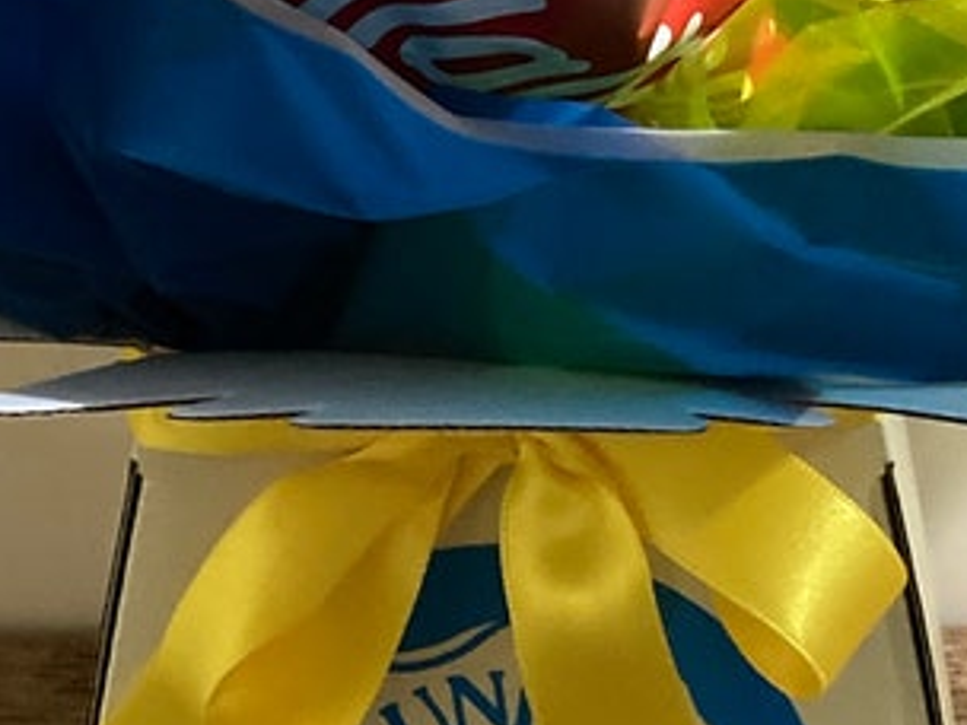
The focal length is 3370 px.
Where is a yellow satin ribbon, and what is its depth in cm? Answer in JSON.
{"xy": [570, 637], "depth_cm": 62.5}
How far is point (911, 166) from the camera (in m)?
0.561
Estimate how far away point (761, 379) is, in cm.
59.5
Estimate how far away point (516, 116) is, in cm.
56.7
